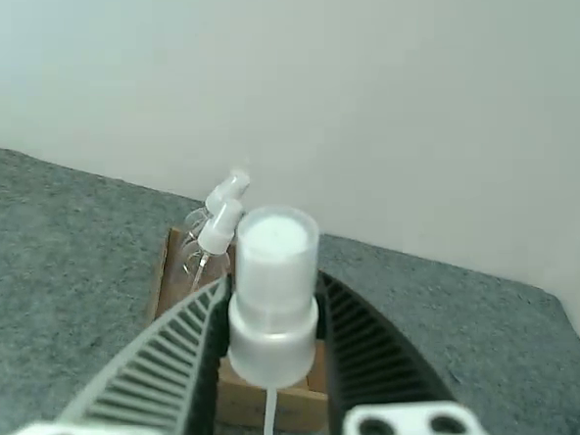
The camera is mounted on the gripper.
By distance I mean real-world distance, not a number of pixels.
### Measure how far the point at (428,134) and the point at (190,184) are from each other. Answer in a sentence.
The 3D distance between the point at (428,134) and the point at (190,184) comes to 311 mm.

### Measure how far the point at (169,6) and the point at (7,214) are from each other. Answer in a sentence.
The 3D distance between the point at (169,6) and the point at (7,214) comes to 253 mm.

### Measure how far the point at (128,137) and the point at (345,203) are from each other. Answer in a sentence.
The 3D distance between the point at (128,137) and the point at (345,203) comes to 291 mm.

### Is distance camera to the point at (345,203) smaller than 400 mm?
Nope

